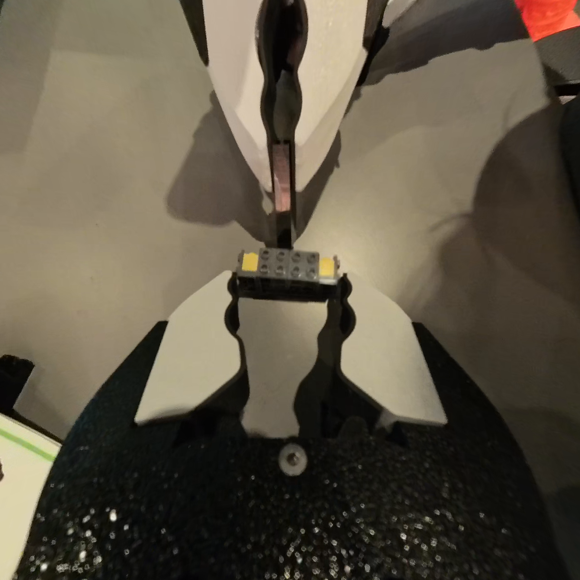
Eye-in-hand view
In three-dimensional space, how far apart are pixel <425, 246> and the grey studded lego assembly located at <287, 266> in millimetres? Approx. 91 mm.
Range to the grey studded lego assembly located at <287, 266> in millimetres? Approx. 127 mm.
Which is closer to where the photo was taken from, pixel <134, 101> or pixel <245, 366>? Pixel <245, 366>.
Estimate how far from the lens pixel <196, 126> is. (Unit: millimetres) Approx. 175 mm.
